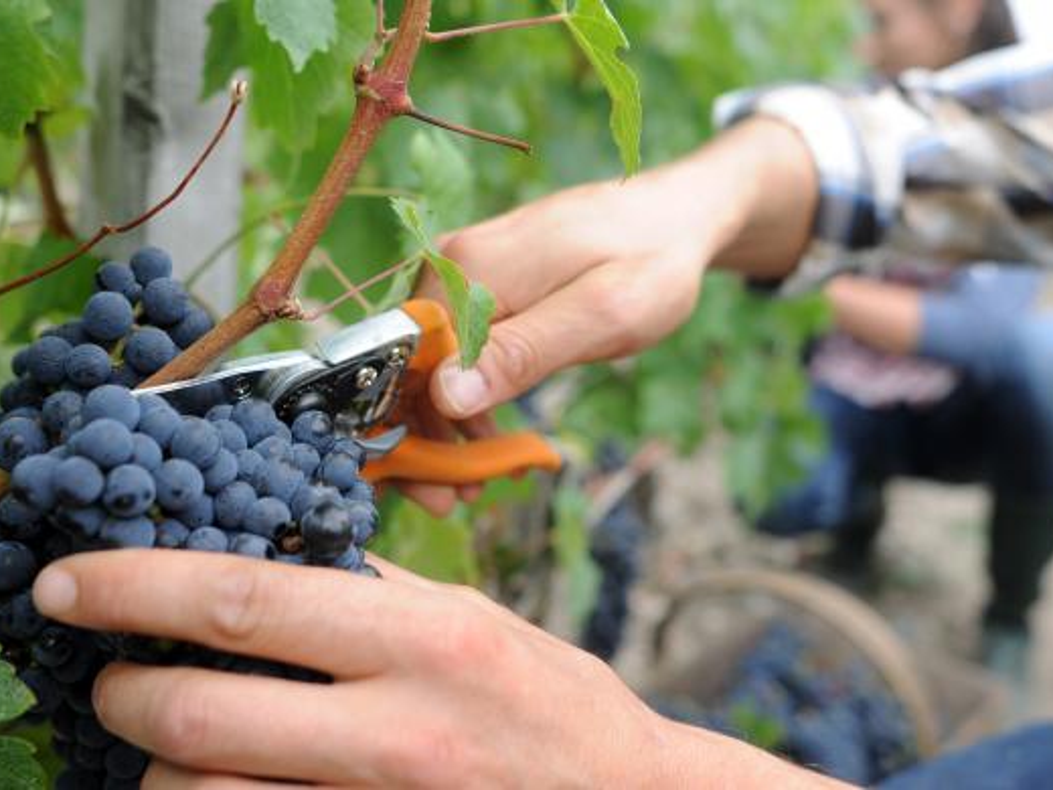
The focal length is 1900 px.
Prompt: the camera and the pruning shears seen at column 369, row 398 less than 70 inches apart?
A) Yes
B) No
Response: A) Yes

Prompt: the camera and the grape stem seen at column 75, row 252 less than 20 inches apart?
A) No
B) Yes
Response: A) No

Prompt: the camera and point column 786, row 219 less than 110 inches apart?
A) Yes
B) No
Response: A) Yes

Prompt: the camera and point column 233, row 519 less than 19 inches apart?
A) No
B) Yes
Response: A) No

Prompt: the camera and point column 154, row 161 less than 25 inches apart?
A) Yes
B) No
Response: B) No

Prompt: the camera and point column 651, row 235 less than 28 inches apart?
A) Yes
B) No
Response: B) No

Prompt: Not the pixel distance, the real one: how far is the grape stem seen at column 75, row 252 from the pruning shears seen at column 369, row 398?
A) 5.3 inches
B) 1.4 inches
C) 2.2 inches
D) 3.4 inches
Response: A) 5.3 inches

